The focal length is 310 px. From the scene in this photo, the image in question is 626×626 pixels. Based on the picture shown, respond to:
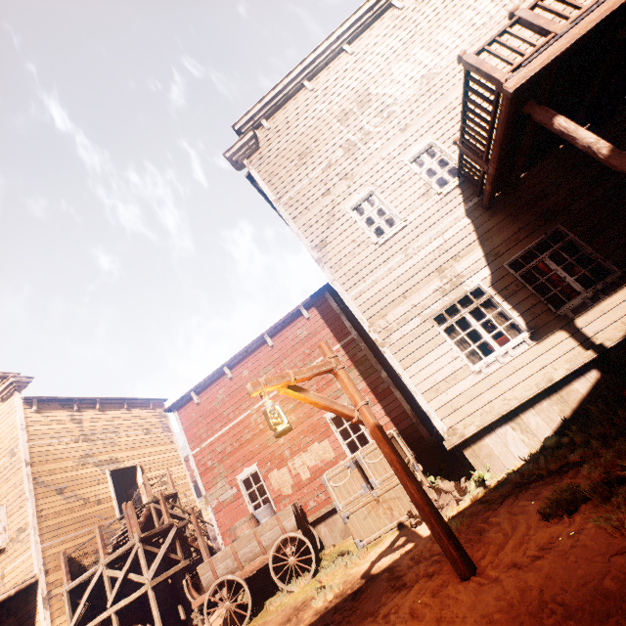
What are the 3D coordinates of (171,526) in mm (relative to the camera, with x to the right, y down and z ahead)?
(-5309, 8028, 11758)

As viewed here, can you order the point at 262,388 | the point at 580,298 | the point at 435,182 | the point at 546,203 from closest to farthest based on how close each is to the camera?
the point at 262,388, the point at 580,298, the point at 546,203, the point at 435,182

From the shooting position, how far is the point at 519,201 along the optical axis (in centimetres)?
728

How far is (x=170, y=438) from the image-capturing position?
19.5 m

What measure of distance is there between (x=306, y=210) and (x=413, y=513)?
26.4 ft

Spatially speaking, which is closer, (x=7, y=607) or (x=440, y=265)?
(x=440, y=265)

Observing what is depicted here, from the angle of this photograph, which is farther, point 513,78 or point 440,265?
point 440,265

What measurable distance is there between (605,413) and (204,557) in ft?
45.3

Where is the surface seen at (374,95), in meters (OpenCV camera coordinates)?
(1.88, -6.69, 9.62)

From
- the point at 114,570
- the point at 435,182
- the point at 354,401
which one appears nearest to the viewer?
the point at 354,401

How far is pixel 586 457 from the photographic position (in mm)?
4656

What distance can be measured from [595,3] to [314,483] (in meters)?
12.3

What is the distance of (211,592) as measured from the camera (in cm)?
782

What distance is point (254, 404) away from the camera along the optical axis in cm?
1169

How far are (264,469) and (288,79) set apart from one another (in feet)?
44.4

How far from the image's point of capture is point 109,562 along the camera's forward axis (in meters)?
10.9

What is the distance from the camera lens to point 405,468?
4.15 metres

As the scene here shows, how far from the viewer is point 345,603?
203 inches

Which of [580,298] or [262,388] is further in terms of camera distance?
[580,298]

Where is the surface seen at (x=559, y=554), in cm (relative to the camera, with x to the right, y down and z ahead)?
(243, 237, 308)

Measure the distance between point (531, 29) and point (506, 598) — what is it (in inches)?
301

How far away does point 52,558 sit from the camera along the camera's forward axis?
11453mm

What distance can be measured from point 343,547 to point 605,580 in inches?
304
